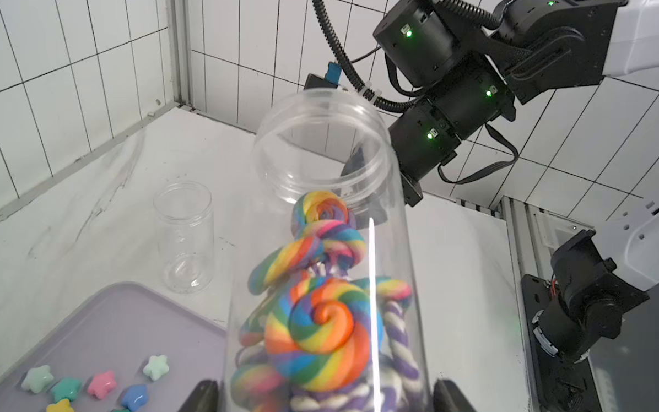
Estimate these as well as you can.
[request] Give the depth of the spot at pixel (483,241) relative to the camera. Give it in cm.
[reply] About 64 cm
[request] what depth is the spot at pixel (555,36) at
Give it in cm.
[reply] About 26 cm
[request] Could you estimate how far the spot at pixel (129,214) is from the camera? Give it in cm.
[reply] About 53 cm
